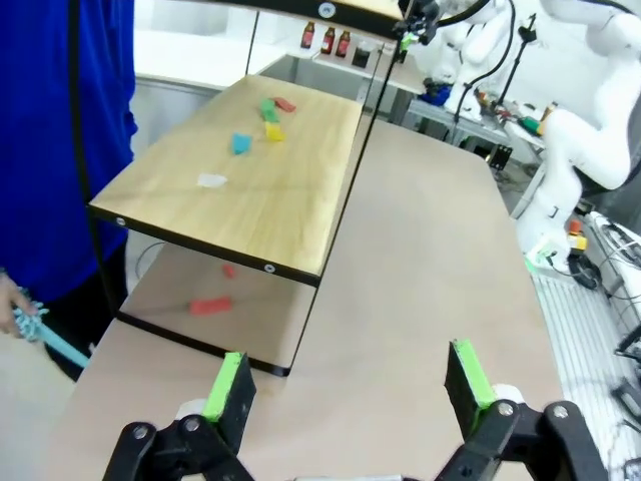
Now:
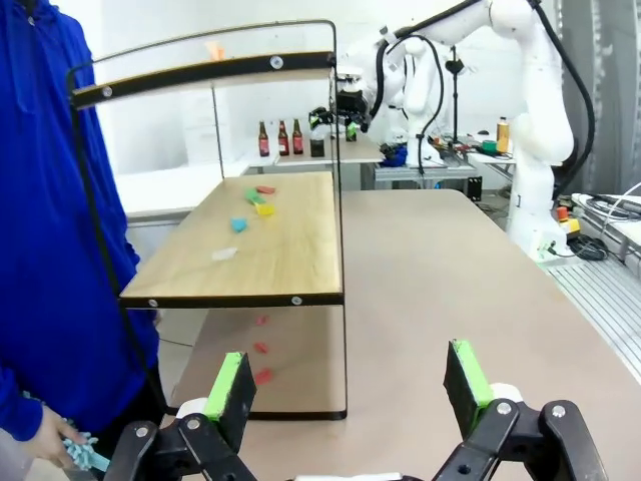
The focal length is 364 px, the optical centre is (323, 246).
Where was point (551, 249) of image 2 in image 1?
[550, 258]
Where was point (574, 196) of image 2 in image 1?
[592, 215]
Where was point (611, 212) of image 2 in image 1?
[620, 250]
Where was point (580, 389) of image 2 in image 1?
hidden
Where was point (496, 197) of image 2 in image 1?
[518, 170]
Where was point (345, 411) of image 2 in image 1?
[288, 368]
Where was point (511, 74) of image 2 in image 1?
[579, 65]
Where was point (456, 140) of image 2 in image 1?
[501, 103]
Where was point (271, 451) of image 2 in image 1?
[206, 389]
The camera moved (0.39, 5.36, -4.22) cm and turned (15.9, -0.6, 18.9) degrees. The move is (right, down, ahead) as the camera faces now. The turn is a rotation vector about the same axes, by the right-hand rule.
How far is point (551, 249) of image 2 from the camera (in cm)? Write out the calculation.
In image 1: (550, 258)
Lens distortion: too large to triangulate
Depth ≈ 89.5 cm
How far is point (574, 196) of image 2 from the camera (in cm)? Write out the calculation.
In image 1: (592, 215)
Lens distortion: too large to triangulate
Depth ≈ 114.6 cm
